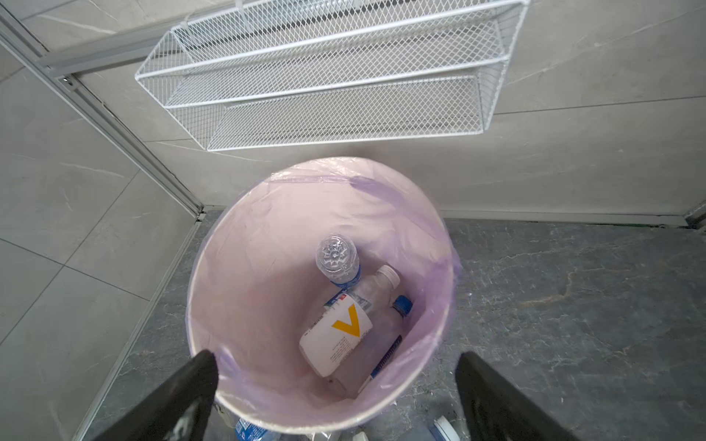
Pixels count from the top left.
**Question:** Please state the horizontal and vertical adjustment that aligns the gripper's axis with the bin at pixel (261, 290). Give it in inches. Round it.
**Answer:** left by 4 inches; down by 6 inches

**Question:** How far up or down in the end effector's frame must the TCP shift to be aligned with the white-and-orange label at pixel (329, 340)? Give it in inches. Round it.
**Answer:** down by 8 inches

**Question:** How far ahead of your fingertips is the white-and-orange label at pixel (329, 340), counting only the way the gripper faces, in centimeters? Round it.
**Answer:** about 18 centimeters

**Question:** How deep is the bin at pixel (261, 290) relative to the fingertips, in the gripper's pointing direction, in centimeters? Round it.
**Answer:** about 23 centimeters

